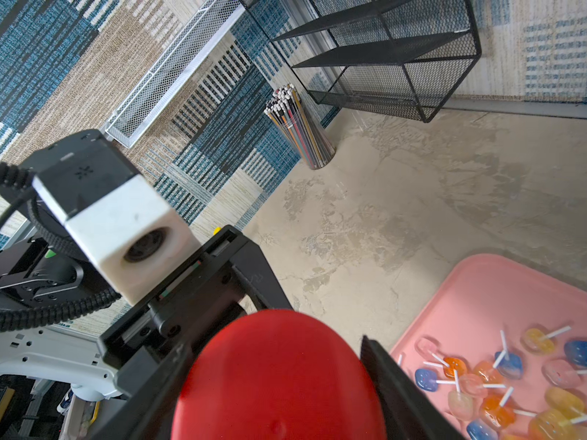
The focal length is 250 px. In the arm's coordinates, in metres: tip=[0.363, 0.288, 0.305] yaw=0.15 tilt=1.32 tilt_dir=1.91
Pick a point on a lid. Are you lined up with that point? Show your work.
Lid: pixel (280, 389)
Where the gripper would land if lowered straight down: (279, 358)
Error right in the image ≈ 0.007 m
Error up in the image ≈ -0.012 m
Image right, in the arm's axes = (cos(yaw), sin(yaw)) = (cos(0.15), sin(0.15)) = (0.989, 0.149)
Image up, in the arm's axes = (-sin(yaw), cos(yaw)) = (-0.149, 0.989)
Move = error right × image right + error up × image up = 0.007 × (0.989, 0.149) + (-0.012) × (-0.149, 0.989) = (0.009, -0.011) m
New position = tip + move = (0.363, 0.288) + (0.009, -0.011) = (0.372, 0.277) m
Length of the move = √(0.009² + (-0.011)²) = 0.014 m
Lined up (within 0.02 m)? 0.014 < 0.02, so yes
